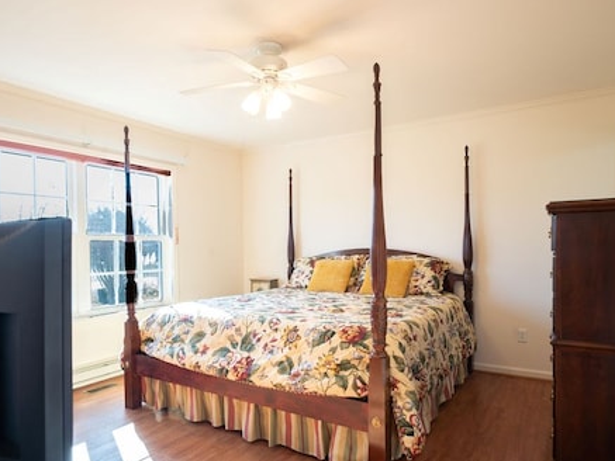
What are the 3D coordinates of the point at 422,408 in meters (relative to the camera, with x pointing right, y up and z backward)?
(0.61, -0.95, -2.23)

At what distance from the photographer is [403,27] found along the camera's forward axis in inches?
94.5

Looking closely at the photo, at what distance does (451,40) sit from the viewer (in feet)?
8.43

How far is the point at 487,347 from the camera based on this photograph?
149 inches

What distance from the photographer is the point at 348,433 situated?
2112mm

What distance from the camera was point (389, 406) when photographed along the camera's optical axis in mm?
2000

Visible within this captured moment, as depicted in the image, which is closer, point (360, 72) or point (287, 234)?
point (360, 72)

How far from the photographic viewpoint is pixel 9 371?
1.96 feet

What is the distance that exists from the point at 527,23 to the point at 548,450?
234cm

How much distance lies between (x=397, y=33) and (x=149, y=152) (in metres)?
2.59

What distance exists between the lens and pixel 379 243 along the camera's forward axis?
2160 millimetres

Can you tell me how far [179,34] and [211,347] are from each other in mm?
1832

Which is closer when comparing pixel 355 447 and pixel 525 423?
pixel 355 447

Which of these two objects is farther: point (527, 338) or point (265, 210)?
point (265, 210)

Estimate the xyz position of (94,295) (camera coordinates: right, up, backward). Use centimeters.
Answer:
(-188, -58, -366)

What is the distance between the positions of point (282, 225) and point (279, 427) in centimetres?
294

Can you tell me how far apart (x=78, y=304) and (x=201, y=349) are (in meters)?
1.61

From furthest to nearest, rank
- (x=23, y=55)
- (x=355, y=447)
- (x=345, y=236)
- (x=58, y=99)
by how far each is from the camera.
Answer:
(x=345, y=236) → (x=58, y=99) → (x=23, y=55) → (x=355, y=447)

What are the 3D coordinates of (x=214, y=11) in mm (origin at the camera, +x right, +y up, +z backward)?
(-476, 1107, -2208)

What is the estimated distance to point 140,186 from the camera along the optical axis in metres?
4.13

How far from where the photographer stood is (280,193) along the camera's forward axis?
199 inches

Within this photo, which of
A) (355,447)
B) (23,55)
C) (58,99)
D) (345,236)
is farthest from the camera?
(345,236)

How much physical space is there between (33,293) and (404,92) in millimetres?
3258
